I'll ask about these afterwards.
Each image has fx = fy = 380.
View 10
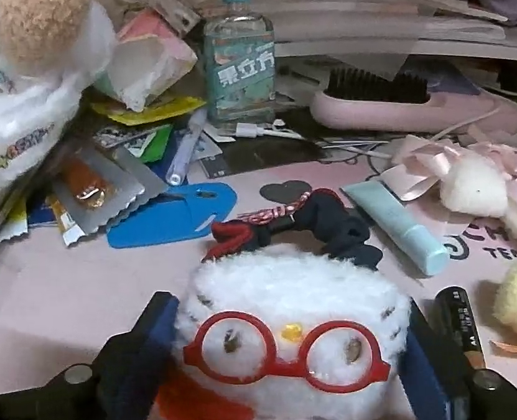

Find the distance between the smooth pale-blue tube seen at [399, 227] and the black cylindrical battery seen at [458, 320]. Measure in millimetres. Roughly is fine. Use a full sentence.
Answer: The estimated distance from the black cylindrical battery seen at [458, 320] to the smooth pale-blue tube seen at [399, 227] is 59 millimeters.
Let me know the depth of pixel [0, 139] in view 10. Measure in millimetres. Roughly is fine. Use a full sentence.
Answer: The camera is separated from pixel [0, 139] in view 10 by 132 millimeters.
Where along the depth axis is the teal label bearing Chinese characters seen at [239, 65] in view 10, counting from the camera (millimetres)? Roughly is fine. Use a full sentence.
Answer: The depth of the teal label bearing Chinese characters seen at [239, 65] in view 10 is 259 millimeters.
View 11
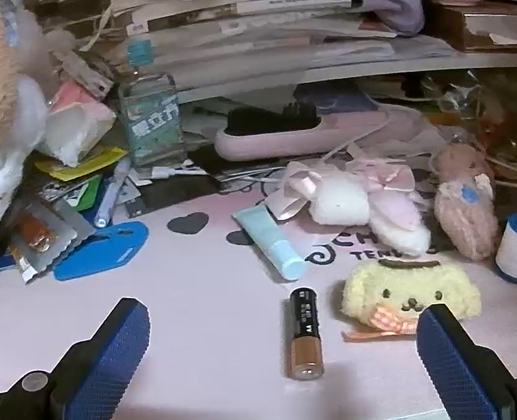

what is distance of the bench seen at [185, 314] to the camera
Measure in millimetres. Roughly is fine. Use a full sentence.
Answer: In this image, the depth of the bench seen at [185, 314] is roughly 198 millimeters.
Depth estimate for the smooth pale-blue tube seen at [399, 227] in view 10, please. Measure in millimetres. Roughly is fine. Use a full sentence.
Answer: The estimated depth of the smooth pale-blue tube seen at [399, 227] in view 10 from the camera is 171 millimeters.
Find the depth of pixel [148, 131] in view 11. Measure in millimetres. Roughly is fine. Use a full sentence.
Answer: From the lens, pixel [148, 131] in view 11 is about 315 millimeters away.
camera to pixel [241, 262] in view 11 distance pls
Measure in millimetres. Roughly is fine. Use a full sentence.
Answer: Pixel [241, 262] in view 11 sits 230 millimeters from the camera.
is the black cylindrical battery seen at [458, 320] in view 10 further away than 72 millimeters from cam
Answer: yes
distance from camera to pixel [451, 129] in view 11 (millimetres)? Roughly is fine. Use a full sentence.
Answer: Relative to the camera, pixel [451, 129] in view 11 sits at a depth of 365 millimeters.
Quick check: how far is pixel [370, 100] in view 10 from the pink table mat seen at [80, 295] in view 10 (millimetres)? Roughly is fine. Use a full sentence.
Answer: Measured in 3D, the distance from pixel [370, 100] in view 10 to the pink table mat seen at [80, 295] in view 10 is 230 millimeters.
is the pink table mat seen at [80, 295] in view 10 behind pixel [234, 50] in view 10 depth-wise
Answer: no
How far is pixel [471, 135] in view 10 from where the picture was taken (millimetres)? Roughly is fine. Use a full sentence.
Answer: The distance from the camera to pixel [471, 135] in view 10 is 262 millimeters.
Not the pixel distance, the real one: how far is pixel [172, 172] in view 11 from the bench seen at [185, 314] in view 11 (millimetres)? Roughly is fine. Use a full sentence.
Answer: The segment joining pixel [172, 172] in view 11 and the bench seen at [185, 314] in view 11 has a length of 156 millimeters.
